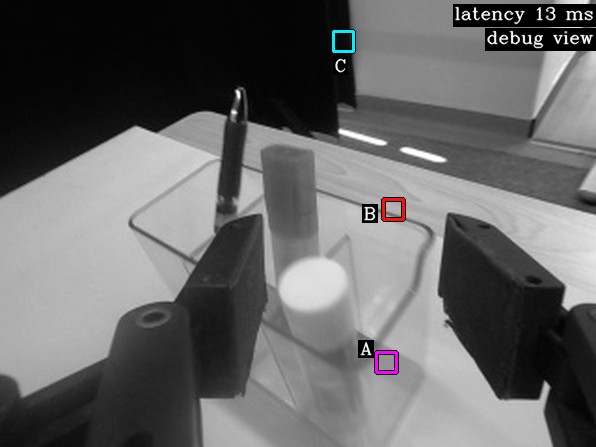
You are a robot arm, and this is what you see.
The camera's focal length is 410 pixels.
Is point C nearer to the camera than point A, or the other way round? It looks like point A is nearer.
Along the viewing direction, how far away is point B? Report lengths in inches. Maybe 13.9 inches.
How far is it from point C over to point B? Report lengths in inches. Approximately 56.6 inches.
